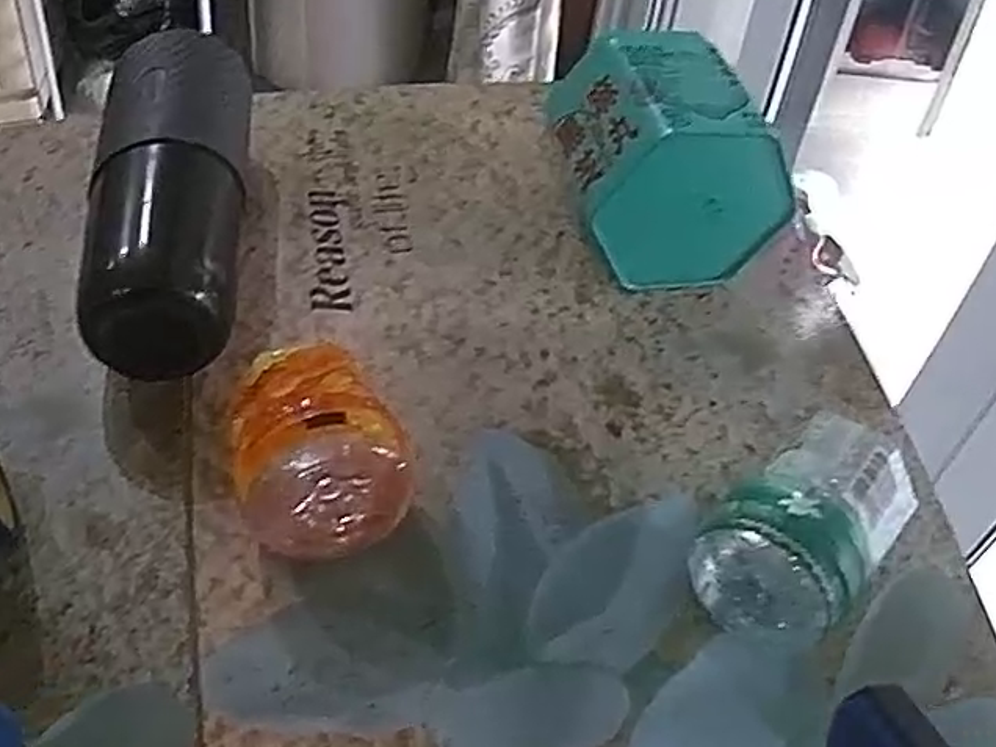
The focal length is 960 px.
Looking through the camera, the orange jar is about 32.5 cm away.
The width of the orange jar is 6.2 cm.
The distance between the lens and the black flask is 42.4 cm.
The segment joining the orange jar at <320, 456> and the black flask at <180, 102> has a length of 20.5 cm.
